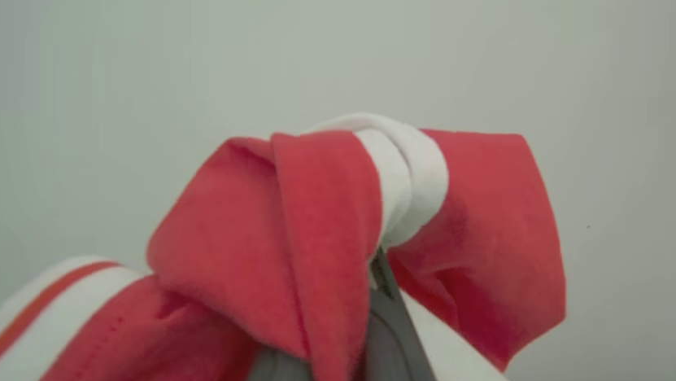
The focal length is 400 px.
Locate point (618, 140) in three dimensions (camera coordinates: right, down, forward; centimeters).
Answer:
(38.5, -6.9, 53.2)

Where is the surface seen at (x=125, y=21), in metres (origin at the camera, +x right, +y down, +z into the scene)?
(-0.230, -0.183, 0.444)

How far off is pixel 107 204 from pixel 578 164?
2.017ft

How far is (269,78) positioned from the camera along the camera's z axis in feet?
1.553

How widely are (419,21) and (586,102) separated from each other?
0.249m

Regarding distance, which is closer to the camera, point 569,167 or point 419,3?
point 419,3

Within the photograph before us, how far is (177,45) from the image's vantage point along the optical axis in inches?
17.92

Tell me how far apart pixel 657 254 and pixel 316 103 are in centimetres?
56.6

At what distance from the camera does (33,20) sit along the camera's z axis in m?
0.434

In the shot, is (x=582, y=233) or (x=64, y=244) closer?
(x=64, y=244)

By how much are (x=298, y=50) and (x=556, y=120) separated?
0.343 meters

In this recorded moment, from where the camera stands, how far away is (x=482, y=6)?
47.3 centimetres

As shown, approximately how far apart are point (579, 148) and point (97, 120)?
607 mm

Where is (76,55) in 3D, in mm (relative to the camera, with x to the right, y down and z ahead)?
(-286, -147, 447)

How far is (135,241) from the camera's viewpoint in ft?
1.652

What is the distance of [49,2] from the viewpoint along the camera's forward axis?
432 millimetres

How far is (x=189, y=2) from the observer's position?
446 millimetres

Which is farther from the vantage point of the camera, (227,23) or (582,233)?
(582,233)

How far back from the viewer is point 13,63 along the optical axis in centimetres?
44.2

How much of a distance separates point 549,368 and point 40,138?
78.2 cm

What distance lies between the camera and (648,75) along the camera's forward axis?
512 millimetres
